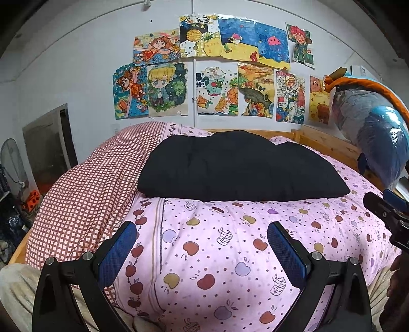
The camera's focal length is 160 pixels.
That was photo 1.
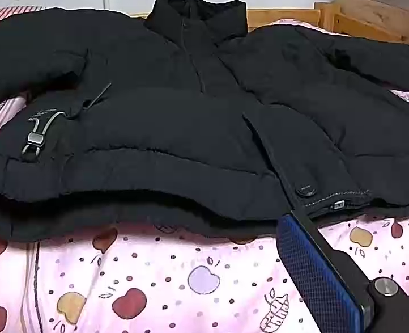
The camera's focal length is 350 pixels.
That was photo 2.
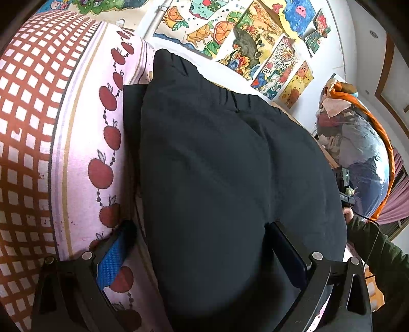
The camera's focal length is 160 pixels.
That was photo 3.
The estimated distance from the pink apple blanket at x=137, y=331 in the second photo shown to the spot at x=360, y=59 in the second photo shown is 53.7 centimetres.
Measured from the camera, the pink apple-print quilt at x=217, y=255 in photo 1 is 16.8 centimetres away.
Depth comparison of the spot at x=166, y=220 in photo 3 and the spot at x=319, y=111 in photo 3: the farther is the spot at x=319, y=111 in photo 3.
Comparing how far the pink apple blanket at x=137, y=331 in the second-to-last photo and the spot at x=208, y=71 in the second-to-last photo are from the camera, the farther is the spot at x=208, y=71 in the second-to-last photo.
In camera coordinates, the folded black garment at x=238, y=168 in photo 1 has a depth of 29.6 centimetres.
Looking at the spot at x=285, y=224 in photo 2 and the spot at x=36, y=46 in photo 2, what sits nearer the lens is the spot at x=285, y=224 in photo 2.
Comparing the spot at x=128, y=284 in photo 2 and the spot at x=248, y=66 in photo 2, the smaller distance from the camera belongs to the spot at x=128, y=284 in photo 2.
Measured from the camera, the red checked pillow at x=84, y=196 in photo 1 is 24.6 centimetres away.
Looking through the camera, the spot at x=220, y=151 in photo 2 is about 23.3 centimetres away.
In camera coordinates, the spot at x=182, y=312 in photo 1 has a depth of 12.2 centimetres.
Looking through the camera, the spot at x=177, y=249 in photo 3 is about 7.5 centimetres away.
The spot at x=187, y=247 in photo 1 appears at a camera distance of 17.7 centimetres.
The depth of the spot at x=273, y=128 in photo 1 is 98.0 centimetres.
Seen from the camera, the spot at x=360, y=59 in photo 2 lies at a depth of 53.5 centimetres.
